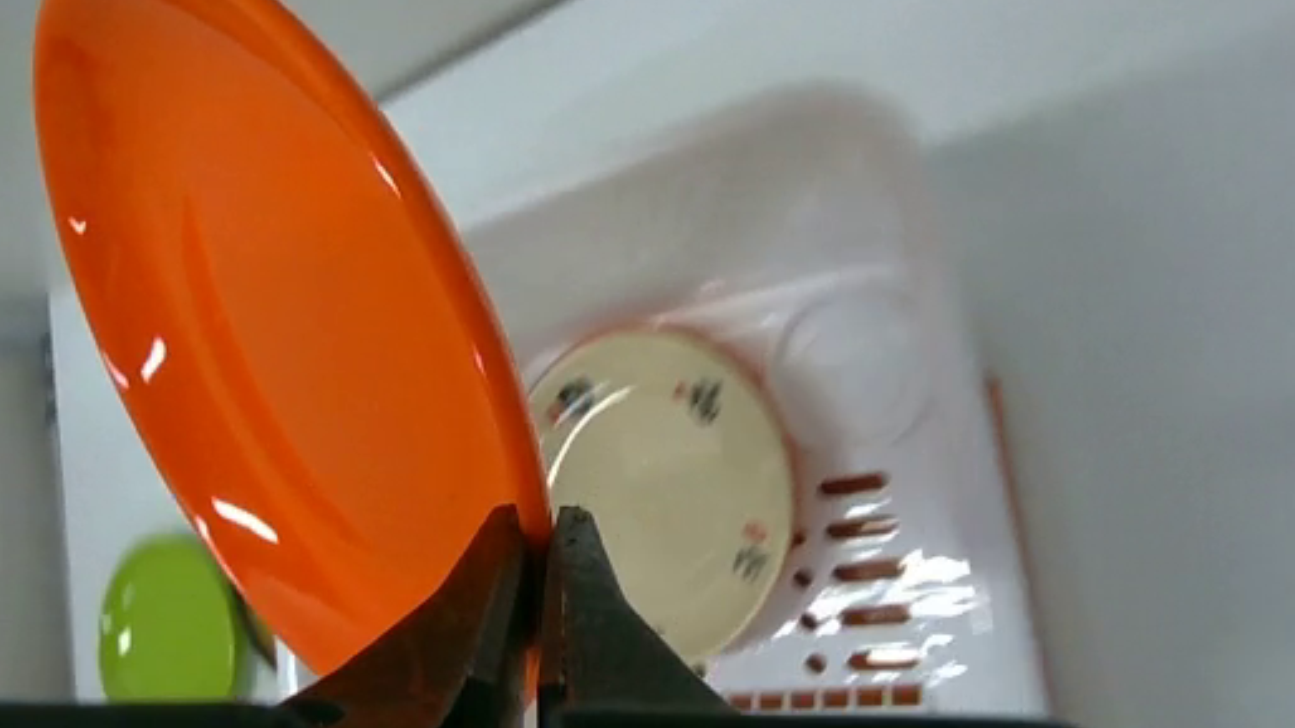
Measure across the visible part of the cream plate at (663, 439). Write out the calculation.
Actual size ≈ 13.9 cm
Edges: (575, 347), (770, 591)
Size in pixels = sqrt((770 - 575)^2 + (591 - 347)^2) = 312 px
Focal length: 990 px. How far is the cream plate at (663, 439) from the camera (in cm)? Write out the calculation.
Distance = focal length * actual size / size in pixels = 990 * 13.9 / 312 = 44.1 cm
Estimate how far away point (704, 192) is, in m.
0.35
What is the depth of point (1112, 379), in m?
0.39
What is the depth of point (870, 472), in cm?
41.5
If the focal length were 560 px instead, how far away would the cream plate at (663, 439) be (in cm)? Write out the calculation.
Distance = focal length * actual size / size in pixels = 560 * 13.9 / 312 = 24.9 cm
